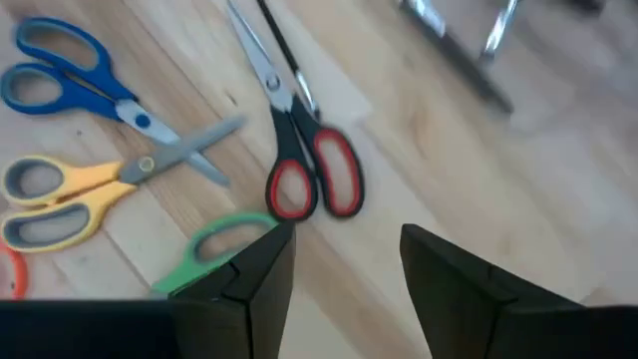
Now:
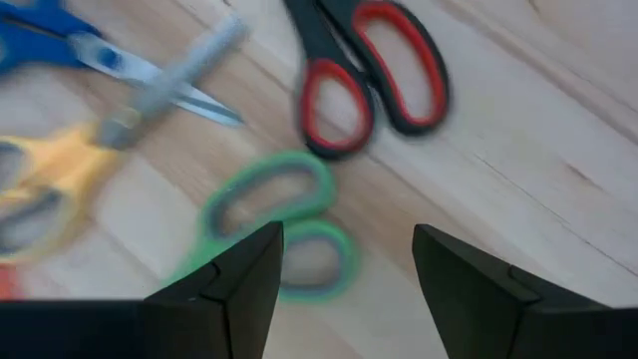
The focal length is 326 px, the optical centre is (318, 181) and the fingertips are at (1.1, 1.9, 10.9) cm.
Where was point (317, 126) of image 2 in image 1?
[279, 198]
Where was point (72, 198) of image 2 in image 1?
[92, 213]
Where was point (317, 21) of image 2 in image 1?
[291, 133]
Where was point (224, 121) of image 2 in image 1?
[216, 180]
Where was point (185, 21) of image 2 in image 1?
[202, 107]
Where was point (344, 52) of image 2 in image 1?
[305, 156]
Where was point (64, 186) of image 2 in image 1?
[87, 204]
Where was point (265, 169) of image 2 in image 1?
[240, 220]
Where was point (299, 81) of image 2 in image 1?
[271, 166]
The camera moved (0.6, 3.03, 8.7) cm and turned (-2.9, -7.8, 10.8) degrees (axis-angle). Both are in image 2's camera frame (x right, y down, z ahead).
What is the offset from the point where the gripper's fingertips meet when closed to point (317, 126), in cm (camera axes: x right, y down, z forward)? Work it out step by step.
Same point in image 1: (279, 198)
Lens distortion: small
With the camera's turn undone = (279, 198) rotated by (2.9, 7.8, -10.8) degrees = (326, 184)
Shift in y = 184 - 126 = 58 px
Pixels from centre = 184 - 181 = 3 px
Depth = (focal length * move down - pixels from centre * move ahead) / shift = (326 * 3.03 - 3 * 8.7) / 58 = (987.78 - 26.1) / 58 = 961.68 / 58 = 16.6 cm
Right of the camera = (x - centre x) * depth / focal length = (317 - 318) * 16.6 / 326 = -0.1 cm
Down from the camera = (y - centre y) * depth / focal length = (126 - 181) * 16.6 / 326 = -2.8 cm
From the fingertips = (right, down, depth) - fingertips = (-0.1, -2.8, 16.6) - (1.1, 1.9, 10.9) = (-1.2, -4.7, 5.7) cm
Between the fingers? no
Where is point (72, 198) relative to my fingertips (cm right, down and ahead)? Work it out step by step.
Same point in image 1: (92, 213)
Lens distortion: small
With the camera's turn undone = (92, 213) rotated by (2.9, 7.8, -10.8) degrees = (161, 229)
Shift in x = 161 - 72 = 89 px
Pixels from centre = 161 - 318 = -157 px
Depth = (focal length * move right - pixels from centre * move ahead) / shift = (326 * 0.6 - (-157) * 8.7) / 89 = (195.6 - (-1365.9)) / 89 = 1561.5 / 89 = 17.5 cm
Right of the camera: about -13.4 cm
Down from the camera: about 1.0 cm
From the fingertips = (right, down, depth) - fingertips = (-13.4, 1.0, 17.5) - (1.1, 1.9, 10.9) = (-14.5, -0.9, 6.6) cm
Between the fingers? no
